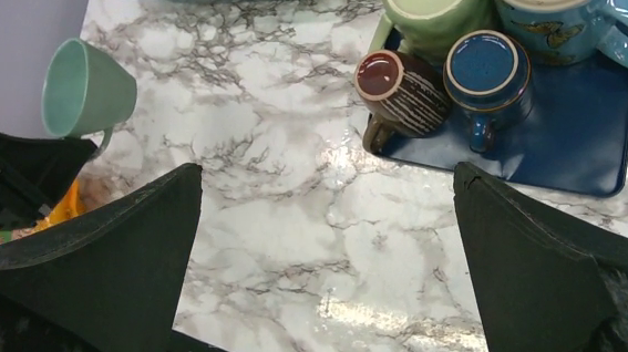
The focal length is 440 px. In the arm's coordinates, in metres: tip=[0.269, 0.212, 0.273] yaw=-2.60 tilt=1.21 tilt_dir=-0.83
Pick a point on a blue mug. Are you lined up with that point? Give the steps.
Blue mug: pixel (487, 65)
Spot straight below the gripper: (478, 216)
Error right in the picture ≈ 0.033 m
Error up in the picture ≈ 0.099 m
Picture right, in the arm's axes = (cos(yaw), sin(yaw)) = (cos(-2.60), sin(-2.60)) = (-0.857, -0.516)
Picture up, in the arm's axes = (-sin(yaw), cos(yaw)) = (0.516, -0.857)
Move = error right · picture right + error up · picture up = 0.033 · (-0.857, -0.516) + 0.099 · (0.516, -0.857) = (0.023, -0.102) m
Goal = tip + move = (0.269, 0.212) + (0.023, -0.102) = (0.292, 0.110) m
Length of the move = √(0.023² + (-0.102)²) = 0.105 m
Lined up (within 0.02 m)? 0.105 ≥ 0.02, so no
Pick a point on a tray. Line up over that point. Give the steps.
Tray: pixel (570, 145)
Spot straight below the gripper: (478, 216)
Error right in the picture ≈ 0.078 m
Error up in the picture ≈ 0.052 m
Picture right, in the arm's axes = (cos(yaw), sin(yaw)) = (cos(-2.60), sin(-2.60)) = (-0.857, -0.516)
Picture up, in the arm's axes = (-sin(yaw), cos(yaw)) = (0.516, -0.857)
Move = error right · picture right + error up · picture up = 0.078 · (-0.857, -0.516) + 0.052 · (0.516, -0.857) = (-0.040, -0.085) m
Goal = tip + move = (0.269, 0.212) + (-0.040, -0.085) = (0.229, 0.127) m
Length of the move = √((-0.040)² + (-0.085)²) = 0.094 m
Lined up before moving (within 0.02 m)? 0.094 ≥ 0.02, so no
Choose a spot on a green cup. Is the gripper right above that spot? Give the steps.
Green cup: pixel (89, 90)
Spot straight below the gripper: (478, 216)
Error right in the picture ≈ -0.288 m
Error up in the picture ≈ 0.110 m
Picture right, in the arm's axes = (cos(yaw), sin(yaw)) = (cos(-2.60), sin(-2.60)) = (-0.857, -0.516)
Picture up, in the arm's axes = (-sin(yaw), cos(yaw)) = (0.516, -0.857)
Move = error right · picture right + error up · picture up = -0.288 · (-0.857, -0.516) + 0.110 · (0.516, -0.857) = (0.304, 0.054) m
Goal = tip + move = (0.269, 0.212) + (0.304, 0.054) = (0.573, 0.266) m
Length of the move = √(0.304² + 0.054²) = 0.309 m
Lined up (within 0.02 m)? 0.309 ≥ 0.02, so no
